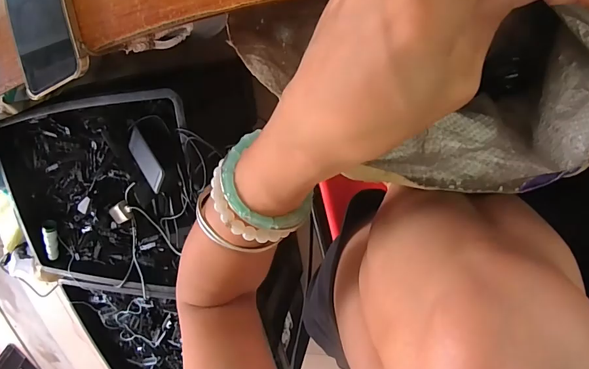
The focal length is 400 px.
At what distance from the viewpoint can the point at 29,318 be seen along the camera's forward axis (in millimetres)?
1759

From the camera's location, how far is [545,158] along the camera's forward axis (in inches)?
11.69

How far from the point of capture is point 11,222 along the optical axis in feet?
3.31

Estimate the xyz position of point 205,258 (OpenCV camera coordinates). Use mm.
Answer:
(-57, 46, 248)

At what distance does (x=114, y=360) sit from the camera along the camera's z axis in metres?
1.07

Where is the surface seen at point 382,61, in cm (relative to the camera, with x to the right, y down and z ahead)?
(2.7, -3.9, 12.1)

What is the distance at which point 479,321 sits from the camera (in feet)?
0.40

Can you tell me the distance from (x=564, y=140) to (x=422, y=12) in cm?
24.7

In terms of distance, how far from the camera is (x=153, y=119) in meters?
0.67

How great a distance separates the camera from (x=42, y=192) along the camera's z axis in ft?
2.78

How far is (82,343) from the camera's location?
176.5 centimetres

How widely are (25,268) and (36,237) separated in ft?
0.99

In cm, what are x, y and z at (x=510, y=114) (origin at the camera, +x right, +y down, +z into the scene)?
(21.4, -7.1, 35.7)

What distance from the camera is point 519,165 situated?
0.27 metres
